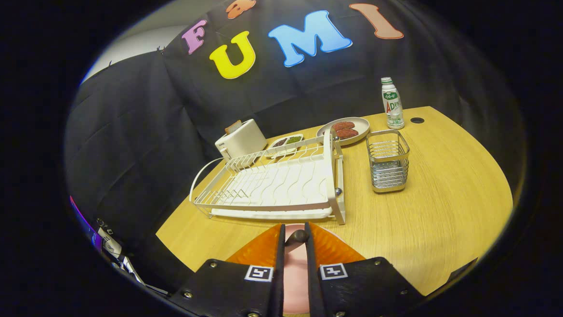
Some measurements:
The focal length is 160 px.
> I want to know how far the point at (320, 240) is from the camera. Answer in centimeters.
about 10.2 centimeters
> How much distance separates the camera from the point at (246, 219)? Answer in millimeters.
about 342 millimeters
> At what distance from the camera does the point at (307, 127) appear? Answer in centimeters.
about 77.1 centimeters
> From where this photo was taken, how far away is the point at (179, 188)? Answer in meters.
about 0.870 meters
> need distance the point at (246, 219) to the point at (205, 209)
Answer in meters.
about 0.204 meters
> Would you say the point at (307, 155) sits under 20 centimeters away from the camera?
no
